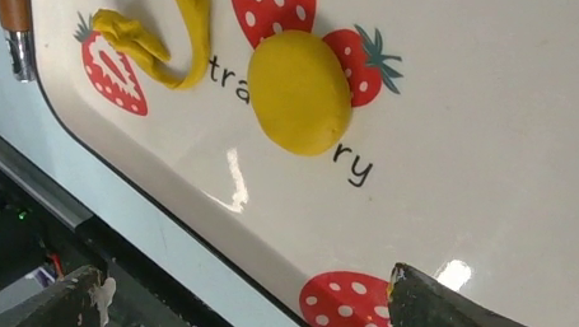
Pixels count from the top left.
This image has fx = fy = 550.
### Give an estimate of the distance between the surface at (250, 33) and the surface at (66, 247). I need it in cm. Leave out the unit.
32.0

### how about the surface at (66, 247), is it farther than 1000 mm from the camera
No.

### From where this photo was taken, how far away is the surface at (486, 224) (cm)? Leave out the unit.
21.8

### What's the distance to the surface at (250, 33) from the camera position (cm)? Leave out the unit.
24.9

